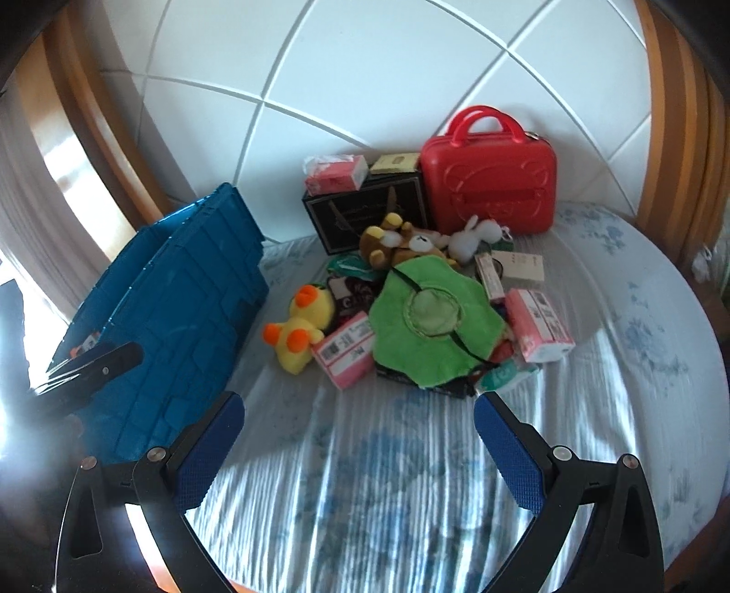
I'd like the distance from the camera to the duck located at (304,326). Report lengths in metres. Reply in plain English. Depth: 0.473 m.
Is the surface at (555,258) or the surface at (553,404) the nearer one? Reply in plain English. Pretty sure it's the surface at (553,404).
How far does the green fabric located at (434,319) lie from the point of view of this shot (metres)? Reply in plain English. Somewhere near 0.417 m.
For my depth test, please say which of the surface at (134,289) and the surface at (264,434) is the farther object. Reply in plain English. The surface at (264,434) is more distant.
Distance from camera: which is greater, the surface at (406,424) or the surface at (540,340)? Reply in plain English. That would be the surface at (406,424).
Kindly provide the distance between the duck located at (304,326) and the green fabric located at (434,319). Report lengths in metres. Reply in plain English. I get 0.220 m.
